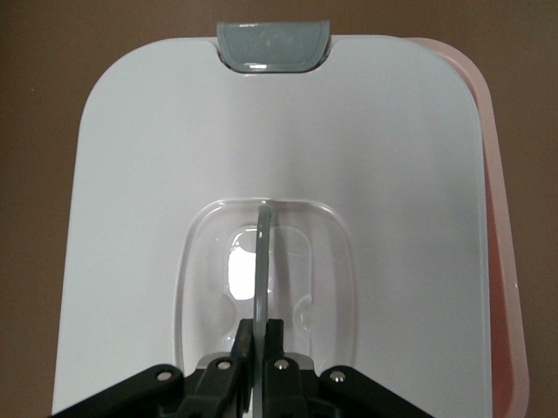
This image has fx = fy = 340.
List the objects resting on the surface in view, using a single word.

Container

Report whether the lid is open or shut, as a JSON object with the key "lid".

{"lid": "shut"}

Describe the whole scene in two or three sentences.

A pink container with a white lid sits on a plain brown surface, seen from above. The lid has a grey tab at its far edge and a clear recessed panel near the middle. A black gripper reaches in from the bottom, with its fingers on either side of a thin grey bar over the panel.

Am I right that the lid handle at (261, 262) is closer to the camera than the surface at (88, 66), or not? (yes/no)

yes

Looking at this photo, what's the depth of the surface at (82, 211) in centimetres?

17.5

